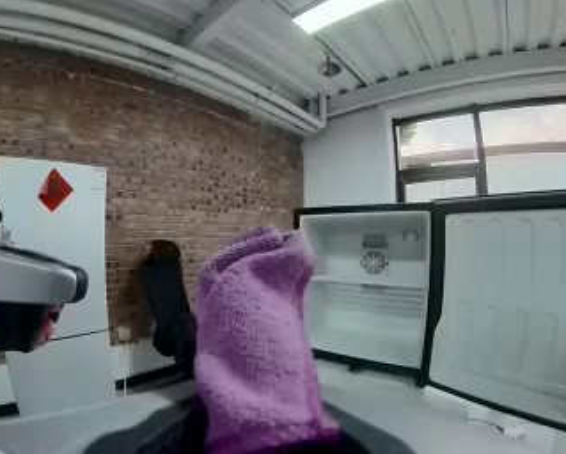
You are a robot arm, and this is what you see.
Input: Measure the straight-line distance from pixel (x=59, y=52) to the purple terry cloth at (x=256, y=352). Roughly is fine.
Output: 7 ft
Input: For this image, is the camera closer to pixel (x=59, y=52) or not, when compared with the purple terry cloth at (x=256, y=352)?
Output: no
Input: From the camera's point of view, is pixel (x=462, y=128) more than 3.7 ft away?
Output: yes
